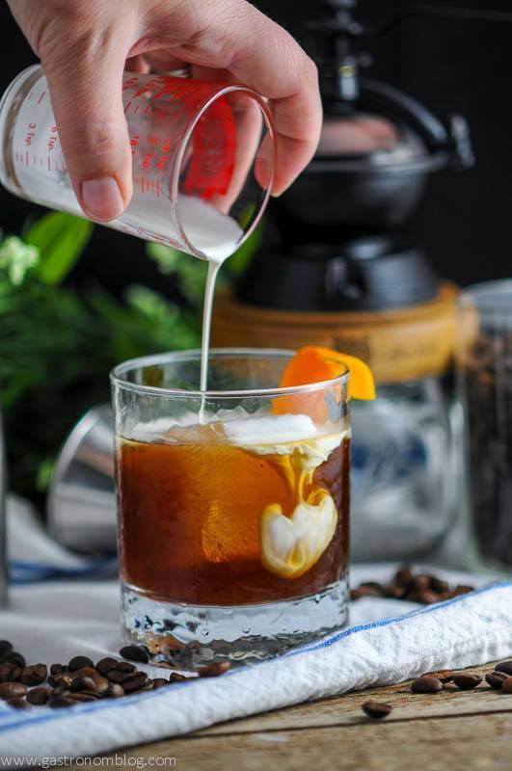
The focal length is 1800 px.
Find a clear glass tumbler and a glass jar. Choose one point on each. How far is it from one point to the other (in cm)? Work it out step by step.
Clear glass tumbler: at (230, 505), depth ~ 58.0 cm
Glass jar: at (401, 471), depth ~ 73.7 cm
Offset in the image plane ~ 6.8 cm
Depth offset = 73.7 - 58.0 = 15.7 cm
Distance = sqrt(offset in the image plane**2 + depth offset**2) = sqrt(6.8**2 + 15.7**2) = 17.1 cm
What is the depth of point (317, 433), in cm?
58.7
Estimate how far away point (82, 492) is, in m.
0.733
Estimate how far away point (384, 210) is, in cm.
73.1
